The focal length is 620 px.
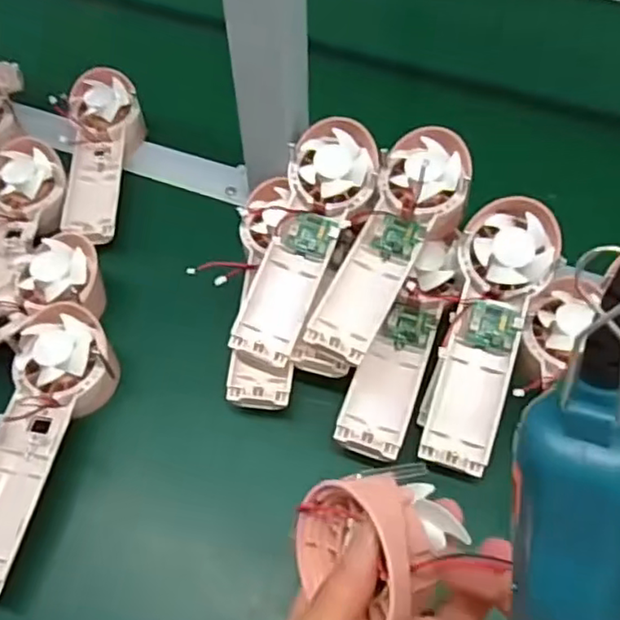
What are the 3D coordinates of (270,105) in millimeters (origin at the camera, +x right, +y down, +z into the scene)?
(-28, -144, 428)

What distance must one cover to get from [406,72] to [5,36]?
658 millimetres

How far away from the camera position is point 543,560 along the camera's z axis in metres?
0.15

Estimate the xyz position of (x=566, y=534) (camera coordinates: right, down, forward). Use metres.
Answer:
(0.060, 0.052, 0.147)

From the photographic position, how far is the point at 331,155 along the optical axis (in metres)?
0.43

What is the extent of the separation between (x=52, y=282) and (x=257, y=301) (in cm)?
14.6

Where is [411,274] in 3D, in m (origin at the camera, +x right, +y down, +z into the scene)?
(0.072, -0.025, 0.435)

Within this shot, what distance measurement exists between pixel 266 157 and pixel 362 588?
0.32 meters

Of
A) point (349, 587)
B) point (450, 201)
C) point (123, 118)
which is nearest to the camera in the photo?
point (349, 587)

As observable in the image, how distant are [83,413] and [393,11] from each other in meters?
0.67

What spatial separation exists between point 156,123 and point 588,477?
3.907ft

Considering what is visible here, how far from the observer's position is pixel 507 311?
0.40 meters

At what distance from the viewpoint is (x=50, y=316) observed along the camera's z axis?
1.394ft

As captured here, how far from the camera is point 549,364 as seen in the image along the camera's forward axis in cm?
41.8

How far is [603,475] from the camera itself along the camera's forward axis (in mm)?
141

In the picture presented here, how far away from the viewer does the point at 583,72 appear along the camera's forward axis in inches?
33.54

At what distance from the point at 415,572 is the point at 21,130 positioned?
525mm

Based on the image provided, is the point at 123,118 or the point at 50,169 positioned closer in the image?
the point at 50,169

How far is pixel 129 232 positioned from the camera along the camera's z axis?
505 mm

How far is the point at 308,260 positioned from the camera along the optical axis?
0.44m

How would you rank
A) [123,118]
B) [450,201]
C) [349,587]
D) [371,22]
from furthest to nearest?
[371,22] > [123,118] > [450,201] > [349,587]

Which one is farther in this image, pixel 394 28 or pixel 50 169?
pixel 394 28
